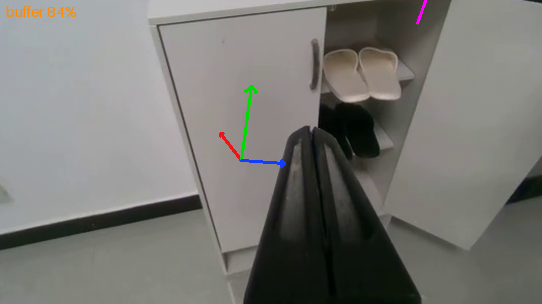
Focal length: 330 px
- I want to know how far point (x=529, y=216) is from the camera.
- roughly 109.5 centimetres
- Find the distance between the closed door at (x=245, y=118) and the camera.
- roughly 57.7 centimetres
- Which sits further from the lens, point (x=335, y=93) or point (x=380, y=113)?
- point (x=380, y=113)
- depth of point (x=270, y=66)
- roughly 52.1 centimetres
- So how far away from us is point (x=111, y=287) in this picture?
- roughly 96.1 centimetres
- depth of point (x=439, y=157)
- roughly 72.0 centimetres
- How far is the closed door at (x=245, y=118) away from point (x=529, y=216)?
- roughly 109.7 centimetres
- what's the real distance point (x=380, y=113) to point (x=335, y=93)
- roughly 28.8 centimetres
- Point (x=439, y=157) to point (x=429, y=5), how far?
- roughly 31.5 centimetres
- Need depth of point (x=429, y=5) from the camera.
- roughly 60.5 centimetres
